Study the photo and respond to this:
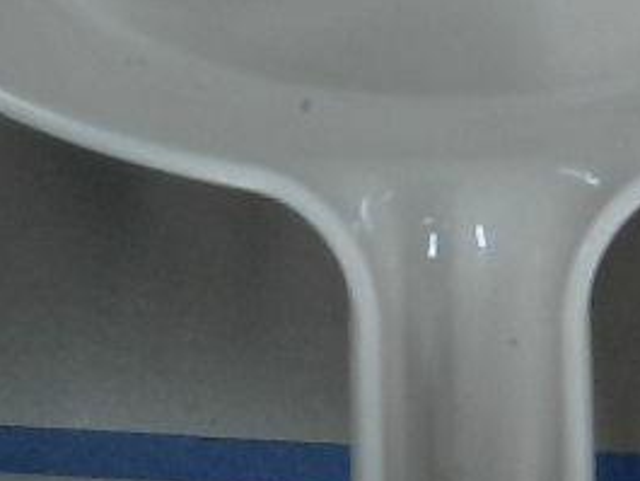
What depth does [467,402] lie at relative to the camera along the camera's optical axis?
5.49 inches

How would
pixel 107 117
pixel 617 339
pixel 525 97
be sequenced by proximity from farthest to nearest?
pixel 617 339
pixel 525 97
pixel 107 117

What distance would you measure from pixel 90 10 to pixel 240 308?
0.203 ft

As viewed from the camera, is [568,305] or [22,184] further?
[22,184]

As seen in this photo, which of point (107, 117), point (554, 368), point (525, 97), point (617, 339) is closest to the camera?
point (554, 368)

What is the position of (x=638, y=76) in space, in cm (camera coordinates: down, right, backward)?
(-2.8, 5.5, -19.2)

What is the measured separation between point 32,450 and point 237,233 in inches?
2.42

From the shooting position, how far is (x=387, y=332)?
0.466ft

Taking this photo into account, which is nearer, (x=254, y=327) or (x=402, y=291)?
(x=402, y=291)

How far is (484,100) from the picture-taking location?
0.626 ft

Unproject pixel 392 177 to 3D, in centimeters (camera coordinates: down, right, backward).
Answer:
(-0.8, 0.9, -14.6)

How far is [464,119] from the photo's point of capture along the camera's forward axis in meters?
0.177

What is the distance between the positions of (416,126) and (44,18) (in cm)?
6.3

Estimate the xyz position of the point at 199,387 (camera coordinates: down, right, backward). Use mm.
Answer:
(29, -24, -223)

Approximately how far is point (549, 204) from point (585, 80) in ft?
0.195

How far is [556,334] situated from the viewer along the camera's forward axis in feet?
0.457

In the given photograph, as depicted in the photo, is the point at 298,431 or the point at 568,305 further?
the point at 298,431

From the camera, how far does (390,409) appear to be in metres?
0.141

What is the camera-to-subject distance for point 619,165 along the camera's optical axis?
0.146 metres

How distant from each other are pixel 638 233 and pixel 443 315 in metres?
0.082

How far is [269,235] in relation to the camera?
0.713 ft

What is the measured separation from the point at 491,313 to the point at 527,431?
0.051ft

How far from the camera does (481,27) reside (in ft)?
0.650
